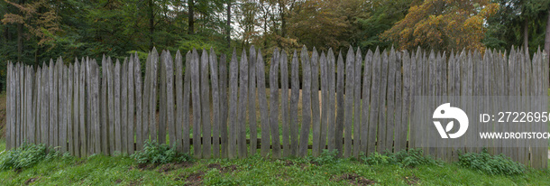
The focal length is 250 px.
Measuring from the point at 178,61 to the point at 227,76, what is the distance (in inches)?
30.6

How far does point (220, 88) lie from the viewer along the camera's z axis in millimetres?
3815

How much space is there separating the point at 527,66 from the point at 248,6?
11.4m

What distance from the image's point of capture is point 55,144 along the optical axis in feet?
14.9

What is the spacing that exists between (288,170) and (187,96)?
1.92 metres

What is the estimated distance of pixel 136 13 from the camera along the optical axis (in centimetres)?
887

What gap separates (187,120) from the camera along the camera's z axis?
3949 millimetres

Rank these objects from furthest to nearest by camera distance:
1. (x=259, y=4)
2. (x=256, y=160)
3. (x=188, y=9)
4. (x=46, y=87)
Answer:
(x=259, y=4), (x=188, y=9), (x=46, y=87), (x=256, y=160)

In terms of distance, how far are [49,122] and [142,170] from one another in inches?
104

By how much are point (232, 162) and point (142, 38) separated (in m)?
8.85

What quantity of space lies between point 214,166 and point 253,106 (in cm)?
106

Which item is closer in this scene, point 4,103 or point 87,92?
point 87,92

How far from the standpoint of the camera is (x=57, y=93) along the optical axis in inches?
177

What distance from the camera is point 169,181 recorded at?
124 inches

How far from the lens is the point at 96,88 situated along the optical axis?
4.17 m

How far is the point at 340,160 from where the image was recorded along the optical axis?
3763mm

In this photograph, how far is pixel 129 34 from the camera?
1007cm

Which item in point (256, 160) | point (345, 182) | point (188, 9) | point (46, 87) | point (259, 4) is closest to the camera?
point (345, 182)

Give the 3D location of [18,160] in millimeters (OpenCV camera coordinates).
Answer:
(-4443, 1163, 4239)

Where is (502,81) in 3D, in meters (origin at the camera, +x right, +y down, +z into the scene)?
(3.78, -0.19, 4.16)

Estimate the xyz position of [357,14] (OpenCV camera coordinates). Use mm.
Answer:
(5561, -5264, 16783)

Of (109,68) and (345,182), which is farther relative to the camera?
(109,68)

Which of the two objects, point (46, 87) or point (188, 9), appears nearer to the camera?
point (46, 87)
